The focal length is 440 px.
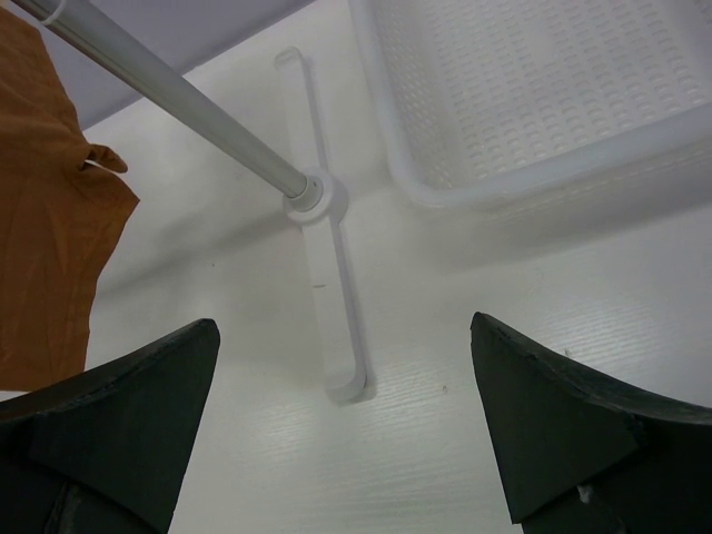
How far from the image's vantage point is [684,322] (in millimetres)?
288

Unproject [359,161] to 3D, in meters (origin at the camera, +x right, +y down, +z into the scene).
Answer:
(0.002, -0.105, 0.426)

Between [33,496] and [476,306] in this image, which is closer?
[33,496]

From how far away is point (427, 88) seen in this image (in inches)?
15.69

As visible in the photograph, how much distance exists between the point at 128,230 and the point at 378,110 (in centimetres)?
37.2

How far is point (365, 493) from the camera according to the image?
0.338 m

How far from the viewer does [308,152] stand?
1.425 ft

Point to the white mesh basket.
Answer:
(501, 185)

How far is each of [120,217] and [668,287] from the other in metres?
0.406

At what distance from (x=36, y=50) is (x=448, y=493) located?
0.450 meters

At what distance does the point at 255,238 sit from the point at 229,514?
0.255m

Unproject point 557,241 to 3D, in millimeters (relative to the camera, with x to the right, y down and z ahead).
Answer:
(152, -21, 334)

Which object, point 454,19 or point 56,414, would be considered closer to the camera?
point 56,414

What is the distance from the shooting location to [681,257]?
0.299m

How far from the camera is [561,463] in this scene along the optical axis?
0.273 feet

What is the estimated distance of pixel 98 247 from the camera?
326 millimetres

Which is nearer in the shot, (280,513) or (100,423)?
(100,423)

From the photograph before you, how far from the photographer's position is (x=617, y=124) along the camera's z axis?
0.338 meters
